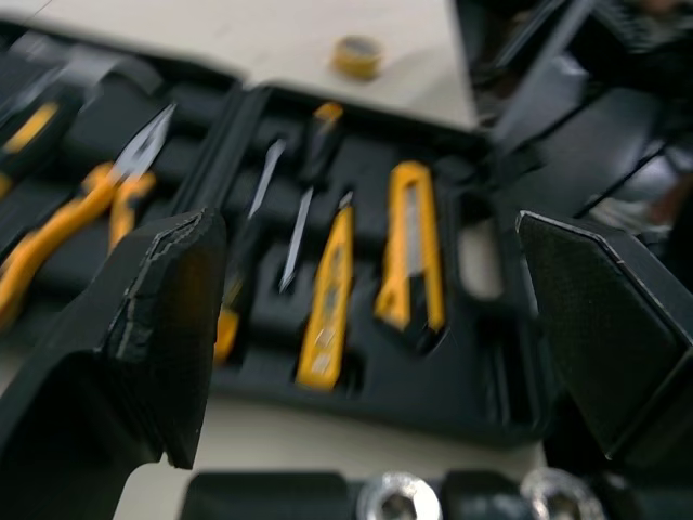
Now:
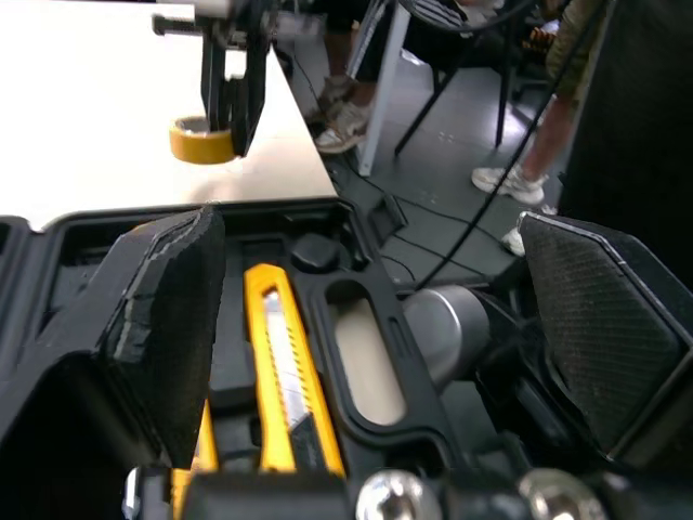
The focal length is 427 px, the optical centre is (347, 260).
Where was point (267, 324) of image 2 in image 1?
[405, 205]
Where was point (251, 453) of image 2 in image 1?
[378, 280]
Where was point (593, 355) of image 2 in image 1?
on the gripper
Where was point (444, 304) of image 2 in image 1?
hidden
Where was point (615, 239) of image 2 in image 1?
on the gripper
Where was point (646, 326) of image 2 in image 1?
on the gripper
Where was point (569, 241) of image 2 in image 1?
on the gripper
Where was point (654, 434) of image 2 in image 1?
on the gripper
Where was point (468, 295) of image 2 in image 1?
hidden
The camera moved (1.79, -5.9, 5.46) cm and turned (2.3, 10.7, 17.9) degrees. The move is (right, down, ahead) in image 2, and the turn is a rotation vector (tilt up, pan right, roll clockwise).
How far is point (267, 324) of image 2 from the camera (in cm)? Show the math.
Match in image 1: (405, 205)
Lens distortion: small
With the camera's turn undone = (405, 205) rotated by (-2.3, -10.7, -17.9) degrees = (309, 220)
Disparity in y = 220 - 324 = -104 px
Pixels from centre = 220 - 260 = -40 px
Depth = (focal length * move down - pixels from centre * move ahead) / disparity = (427 * (-5.9) - (-40) * 5.46) / (-104) = (-2519.3 - (-218.4)) / (-104) = -2300.9 / (-104) = 22.1 cm
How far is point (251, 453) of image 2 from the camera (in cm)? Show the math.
Match in image 1: (378, 280)
Lens distortion: small
With the camera's turn undone = (378, 280) rotated by (-2.3, -10.7, -17.9) degrees = (307, 299)
Disparity in y = 299 - 453 = -154 px
Pixels from centre = 299 - 260 = 39 px
Depth = (focal length * move down - pixels from centre * move ahead) / disparity = (427 * (-5.9) - 39 * 5.46) / (-154) = (-2519.3 - 212.94) / (-154) = -2732.24 / (-154) = 17.7 cm
